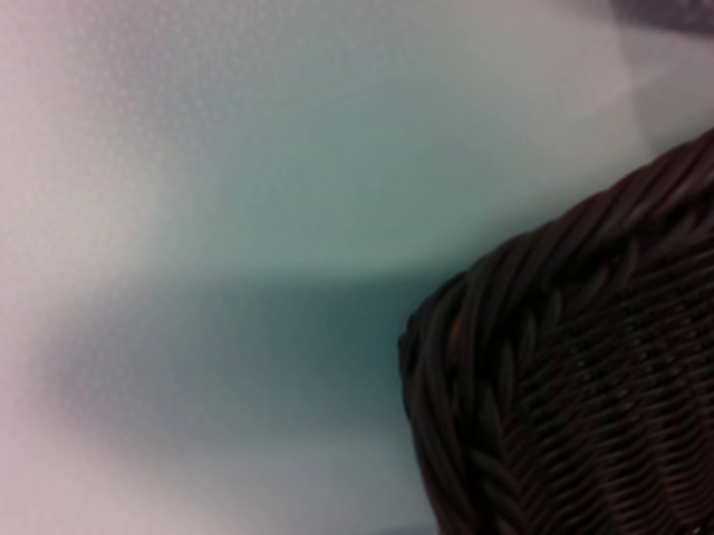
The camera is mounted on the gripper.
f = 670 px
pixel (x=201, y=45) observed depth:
7.5 inches
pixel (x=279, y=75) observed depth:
7.7 inches
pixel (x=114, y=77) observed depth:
7.4 inches
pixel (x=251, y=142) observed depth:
7.9 inches
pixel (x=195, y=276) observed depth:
8.3 inches
